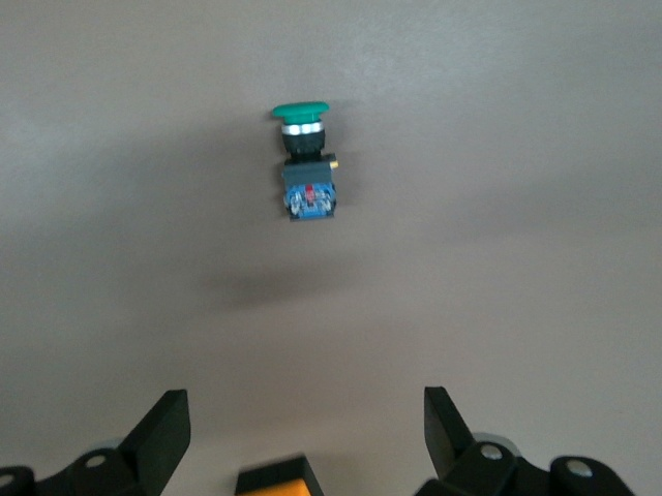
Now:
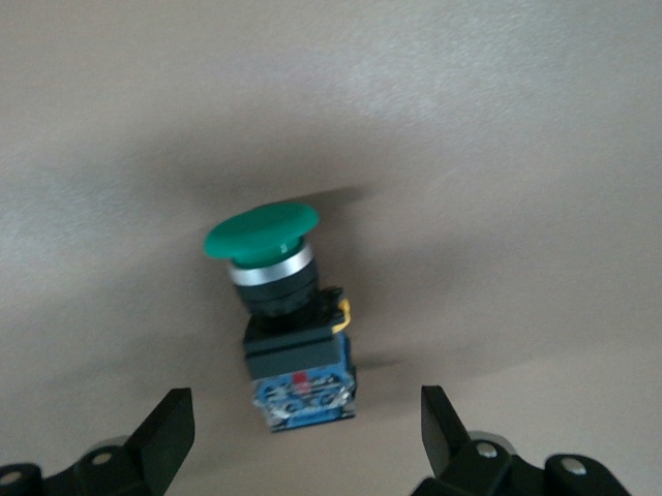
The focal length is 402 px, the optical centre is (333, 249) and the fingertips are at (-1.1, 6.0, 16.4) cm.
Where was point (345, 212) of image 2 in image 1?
[342, 112]
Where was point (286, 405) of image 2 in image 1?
[300, 204]
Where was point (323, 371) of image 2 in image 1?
[321, 186]
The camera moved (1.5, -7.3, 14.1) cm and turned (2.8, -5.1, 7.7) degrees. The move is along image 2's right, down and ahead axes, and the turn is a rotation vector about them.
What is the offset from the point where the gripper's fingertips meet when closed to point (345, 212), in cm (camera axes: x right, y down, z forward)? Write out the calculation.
Match in image 1: (342, 112)
Lens distortion: small
With the camera's turn undone = (342, 112) rotated by (-2.8, 5.1, -7.7) degrees = (360, 131)
Shift in y = 131 - 212 = -81 px
Pixels from centre = 131 - 249 = -118 px
Depth = (focal length * move down - pixels from centre * move ahead) / shift = (402 * (-7.3) - (-118) * 14.1) / (-81) = (-2934.6 - (-1663.8)) / (-81) = -1270.8 / (-81) = 15.7 cm
Right of the camera = (x - centre x) * depth / focal length = (345 - 333) * 15.7 / 402 = 0.5 cm
Down from the camera = (y - centre y) * depth / focal length = (212 - 249) * 15.7 / 402 = -1.4 cm
Offset = (right, down, depth) - fingertips = (0.5, -1.4, 15.7) - (-1.1, 6.0, 16.4) = (1.6, -7.4, -0.7) cm
Between the fingers? no
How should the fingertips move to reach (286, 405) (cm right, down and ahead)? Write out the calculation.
Match in image 1: (300, 204)
Lens distortion: small
With the camera's turn undone = (300, 204) rotated by (-2.8, 5.1, -7.7) degrees = (331, 226)
Shift in y = 226 - 405 = -179 px
Pixels from centre = 226 - 249 = -23 px
Depth = (focal length * move down - pixels from centre * move ahead) / shift = (402 * (-7.3) - (-23) * 14.1) / (-179) = (-2934.6 - (-324.3)) / (-179) = -2610.3 / (-179) = 14.6 cm
Right of the camera = (x - centre x) * depth / focal length = (286 - 333) * 14.6 / 402 = -1.7 cm
Down from the camera = (y - centre y) * depth / focal length = (405 - 249) * 14.6 / 402 = 5.7 cm
Offset = (right, down, depth) - fingertips = (-1.7, 5.7, 14.6) - (-1.1, 6.0, 16.4) = (-0.6, -0.3, -1.8) cm
Between the fingers? yes
